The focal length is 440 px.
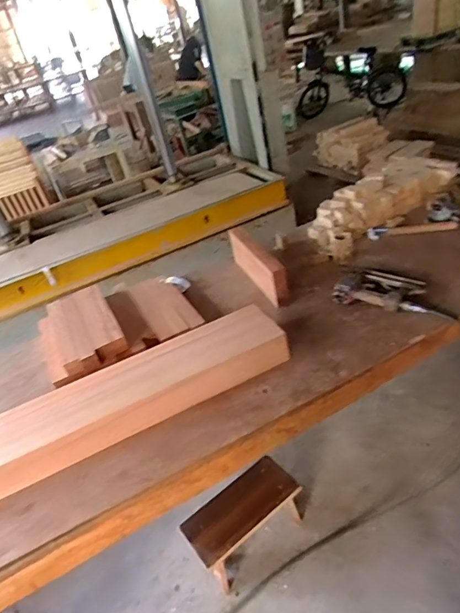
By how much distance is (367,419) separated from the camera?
1.67 metres

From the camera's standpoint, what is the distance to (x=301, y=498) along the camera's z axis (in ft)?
5.09

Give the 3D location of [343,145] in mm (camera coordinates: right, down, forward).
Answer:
(643, -915, 2471)

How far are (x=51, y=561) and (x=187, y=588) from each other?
2.261 ft

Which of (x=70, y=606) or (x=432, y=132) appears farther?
(x=432, y=132)

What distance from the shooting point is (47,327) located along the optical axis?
1355mm

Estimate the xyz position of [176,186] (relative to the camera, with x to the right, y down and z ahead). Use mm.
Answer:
(-317, -706, 2564)

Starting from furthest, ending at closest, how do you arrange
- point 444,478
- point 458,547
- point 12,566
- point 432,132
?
point 432,132
point 444,478
point 458,547
point 12,566

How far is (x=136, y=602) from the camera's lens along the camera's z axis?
1406mm

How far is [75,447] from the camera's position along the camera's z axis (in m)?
1.01

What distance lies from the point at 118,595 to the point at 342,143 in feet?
7.76

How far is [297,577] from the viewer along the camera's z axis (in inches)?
53.06

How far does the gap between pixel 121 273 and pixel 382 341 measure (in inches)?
64.68

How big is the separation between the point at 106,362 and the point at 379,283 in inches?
30.63

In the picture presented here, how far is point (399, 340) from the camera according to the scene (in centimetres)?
109.0

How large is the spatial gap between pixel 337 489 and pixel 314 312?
0.72 m

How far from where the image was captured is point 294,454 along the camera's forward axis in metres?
1.61

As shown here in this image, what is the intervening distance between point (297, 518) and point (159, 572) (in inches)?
19.84

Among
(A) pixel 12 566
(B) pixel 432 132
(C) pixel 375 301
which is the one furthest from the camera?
(B) pixel 432 132

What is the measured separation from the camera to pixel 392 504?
147.7 centimetres

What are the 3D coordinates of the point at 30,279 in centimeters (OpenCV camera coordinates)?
(-106.5, -14.2, 232.0)

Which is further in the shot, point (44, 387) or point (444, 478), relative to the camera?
point (444, 478)
